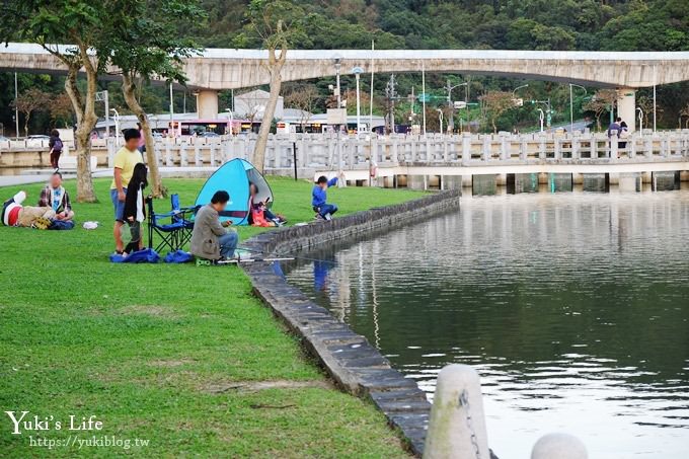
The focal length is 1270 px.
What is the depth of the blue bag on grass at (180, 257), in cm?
1779.7
